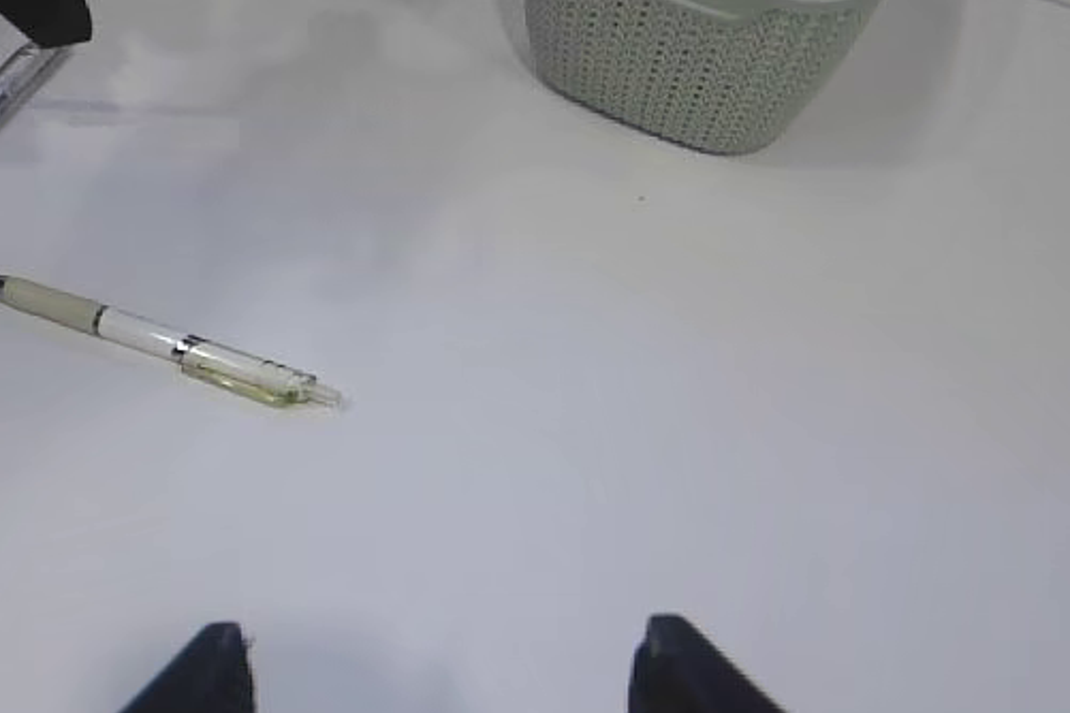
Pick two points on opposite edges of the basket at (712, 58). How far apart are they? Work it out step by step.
True size ~ 13.4 cm
Opposite edges: (535, 55), (842, 55)
Size in the image = 842 - 535 = 307 px
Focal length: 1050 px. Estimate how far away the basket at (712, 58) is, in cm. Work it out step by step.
Depth = focal length * true size / size in the image = 1050 * 13.4 / 307 = 45.8 cm
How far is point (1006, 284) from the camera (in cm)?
45.2
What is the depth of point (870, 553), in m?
0.374
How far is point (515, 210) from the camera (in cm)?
45.4
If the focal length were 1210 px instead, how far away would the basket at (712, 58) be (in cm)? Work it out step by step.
Depth = focal length * true size / size in the image = 1210 * 13.4 / 307 = 52.8 cm
